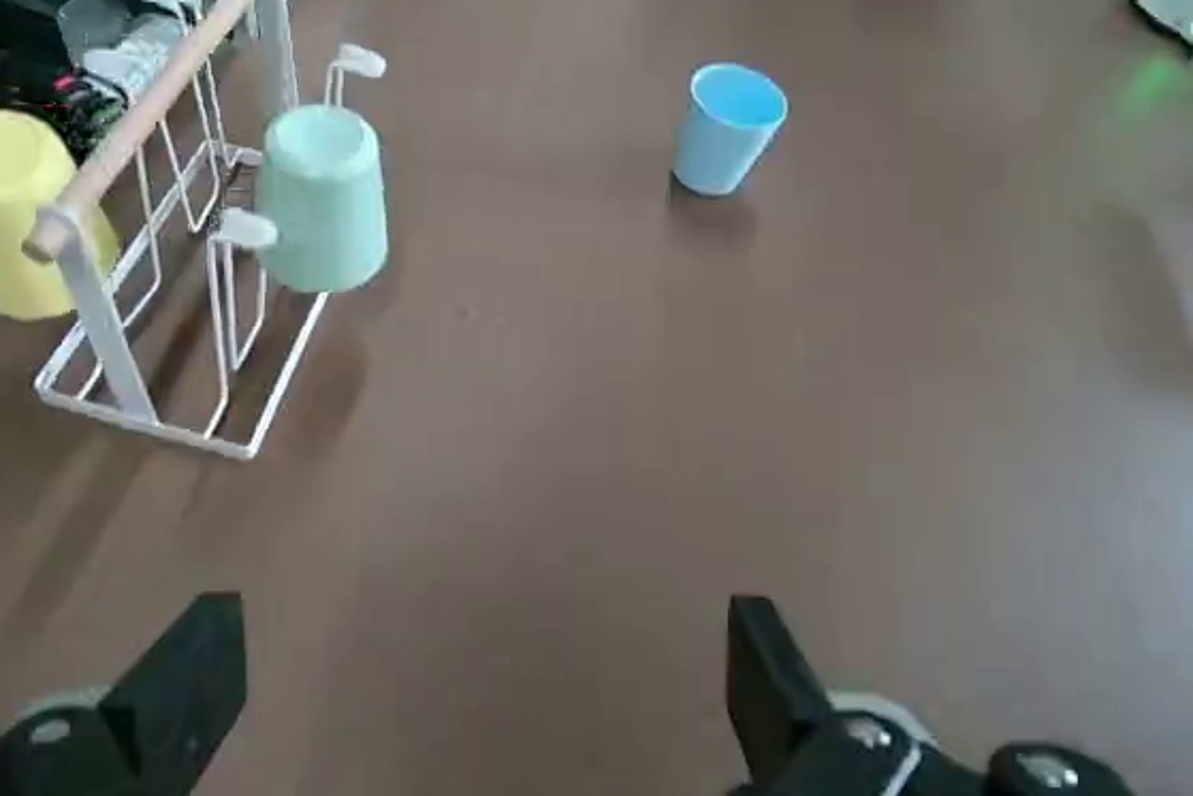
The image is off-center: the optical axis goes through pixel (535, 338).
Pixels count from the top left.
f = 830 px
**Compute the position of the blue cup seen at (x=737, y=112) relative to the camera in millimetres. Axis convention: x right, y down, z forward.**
(164, -184, 673)

